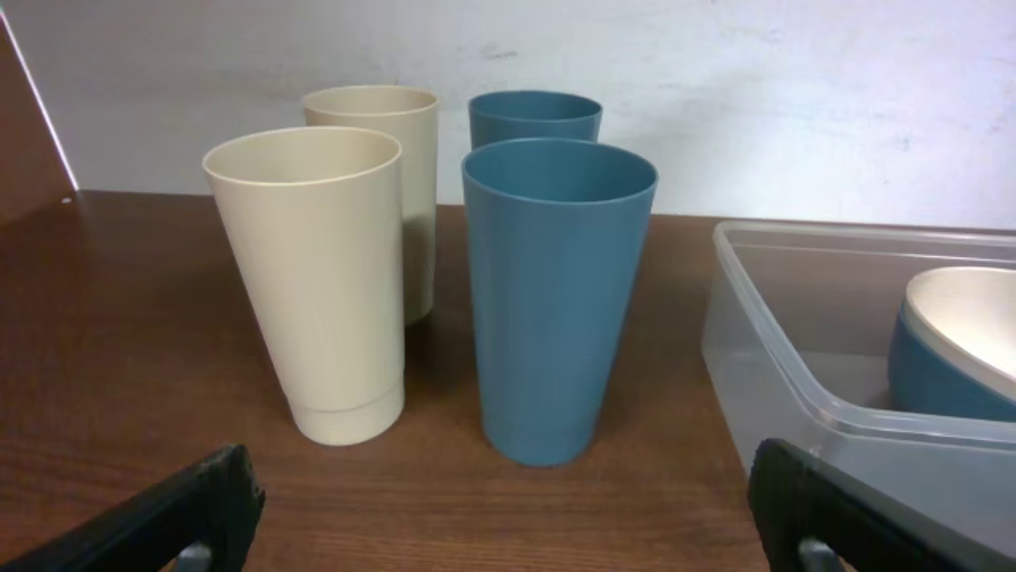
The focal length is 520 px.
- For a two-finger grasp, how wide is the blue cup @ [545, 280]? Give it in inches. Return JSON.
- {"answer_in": 2.9}
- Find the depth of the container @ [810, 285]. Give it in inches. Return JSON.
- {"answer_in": 14.4}
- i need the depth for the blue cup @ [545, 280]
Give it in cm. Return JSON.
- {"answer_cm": 22.2}
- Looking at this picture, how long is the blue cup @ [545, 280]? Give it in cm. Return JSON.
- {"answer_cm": 17.7}
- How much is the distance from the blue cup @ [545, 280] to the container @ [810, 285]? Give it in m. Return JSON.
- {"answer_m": 0.246}
